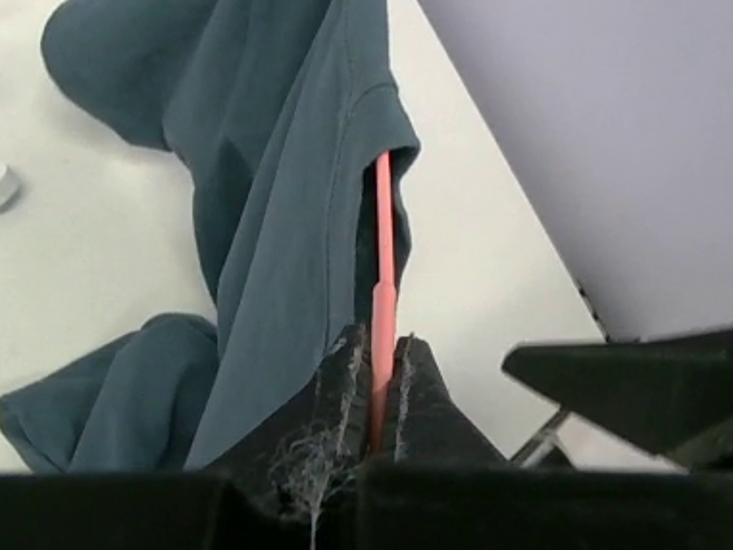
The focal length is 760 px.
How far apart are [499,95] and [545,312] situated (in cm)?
23.5

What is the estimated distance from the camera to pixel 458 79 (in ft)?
2.536

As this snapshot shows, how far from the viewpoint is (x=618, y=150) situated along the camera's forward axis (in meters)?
0.722

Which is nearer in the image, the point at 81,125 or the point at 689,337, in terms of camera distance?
the point at 689,337

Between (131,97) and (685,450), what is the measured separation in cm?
37.5

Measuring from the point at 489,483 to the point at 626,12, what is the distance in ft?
2.323

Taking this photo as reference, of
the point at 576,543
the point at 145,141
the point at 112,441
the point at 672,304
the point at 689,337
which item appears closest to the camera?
the point at 576,543

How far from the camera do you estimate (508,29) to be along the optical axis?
74.9cm

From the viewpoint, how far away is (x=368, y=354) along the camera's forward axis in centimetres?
12.8

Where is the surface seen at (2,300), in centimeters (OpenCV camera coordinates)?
(-22.6, 1.6, 48.6)

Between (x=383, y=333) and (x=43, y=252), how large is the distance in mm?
426

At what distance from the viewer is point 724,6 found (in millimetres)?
600

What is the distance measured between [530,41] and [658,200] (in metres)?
0.203

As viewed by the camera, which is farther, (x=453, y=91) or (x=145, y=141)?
(x=453, y=91)

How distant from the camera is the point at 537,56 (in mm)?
739

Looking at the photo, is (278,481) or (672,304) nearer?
(278,481)

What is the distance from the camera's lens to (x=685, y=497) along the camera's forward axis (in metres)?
0.033

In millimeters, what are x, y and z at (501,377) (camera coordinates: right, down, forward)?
(125, 95, 693)

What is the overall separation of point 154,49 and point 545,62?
1.436ft

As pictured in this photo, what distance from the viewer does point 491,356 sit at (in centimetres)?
69.4

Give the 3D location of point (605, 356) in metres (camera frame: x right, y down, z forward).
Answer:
(0.075, 0.026, 0.234)

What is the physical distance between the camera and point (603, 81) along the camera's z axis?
0.703m

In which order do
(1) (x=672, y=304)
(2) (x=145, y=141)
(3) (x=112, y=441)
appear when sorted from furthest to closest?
(1) (x=672, y=304)
(2) (x=145, y=141)
(3) (x=112, y=441)
